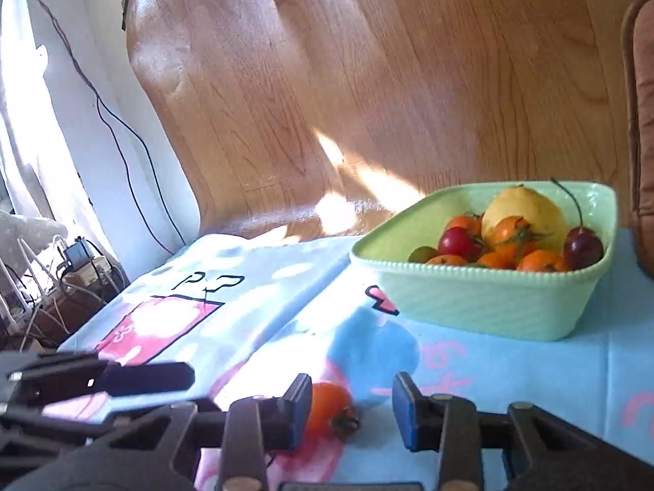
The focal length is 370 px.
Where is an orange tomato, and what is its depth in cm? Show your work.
Location: (329, 397)
Opposite edges: (326, 435), (333, 383)
Apparent size = sqrt((333 - 326)**2 + (435 - 383)**2) = 52 px
Physical size ~ 2.7 cm
Distance = focal length * physical size / apparent size = 370 * 2.7 / 52 = 19.2 cm
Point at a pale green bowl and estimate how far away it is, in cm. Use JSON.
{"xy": [530, 306], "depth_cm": 17.4}
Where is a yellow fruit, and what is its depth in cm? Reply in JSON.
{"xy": [516, 201], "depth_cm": 23.5}
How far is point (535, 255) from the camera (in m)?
0.192
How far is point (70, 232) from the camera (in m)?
0.754
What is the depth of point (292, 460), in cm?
17.3
